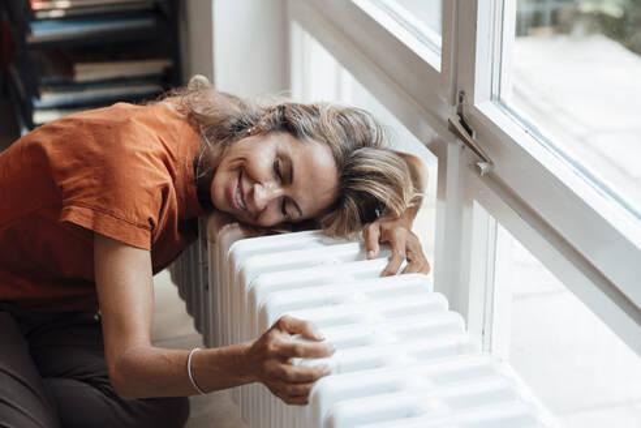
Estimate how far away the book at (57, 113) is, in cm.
279.7
